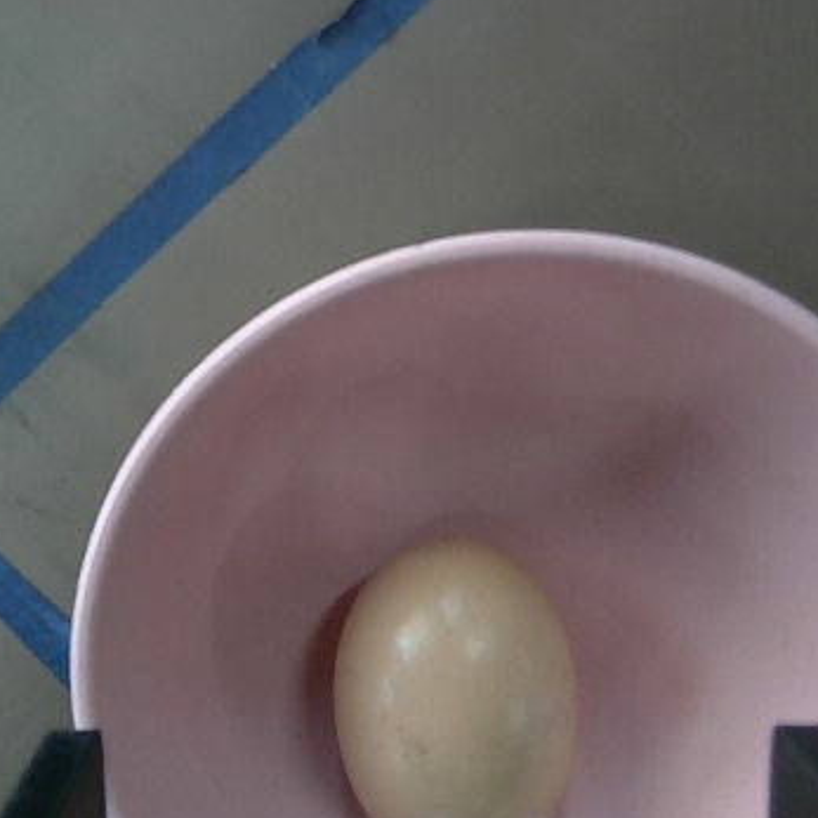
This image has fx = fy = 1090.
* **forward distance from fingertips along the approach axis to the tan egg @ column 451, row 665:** 21 millimetres
